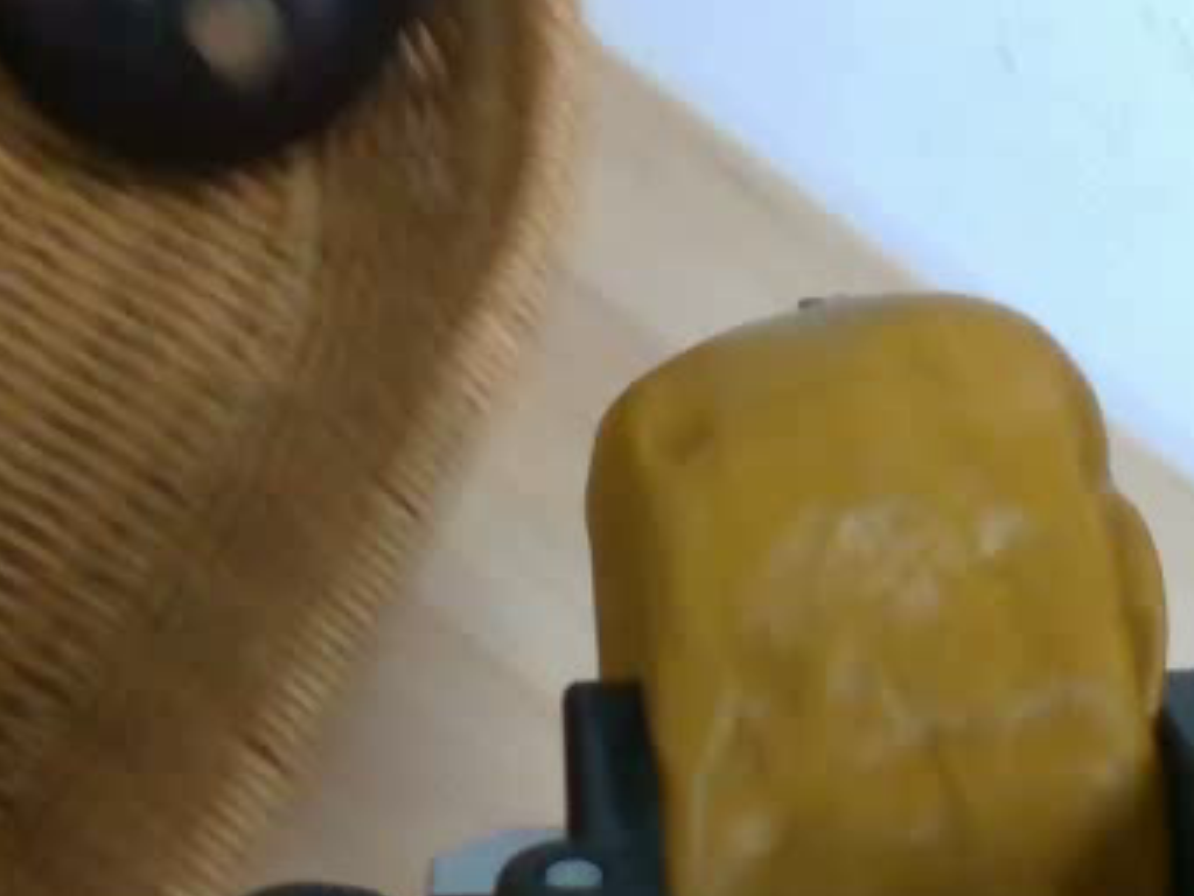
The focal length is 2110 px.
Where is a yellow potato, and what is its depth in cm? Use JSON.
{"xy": [891, 729], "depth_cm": 17.4}
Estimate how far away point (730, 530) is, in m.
0.181
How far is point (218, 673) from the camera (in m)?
0.370
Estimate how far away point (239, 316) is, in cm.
40.6
